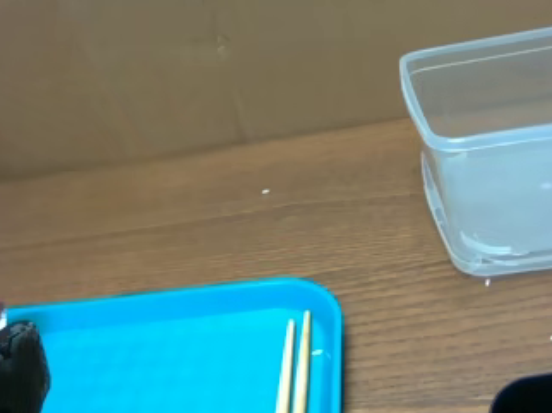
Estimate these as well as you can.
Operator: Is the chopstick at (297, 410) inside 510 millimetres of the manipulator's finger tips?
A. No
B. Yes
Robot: B
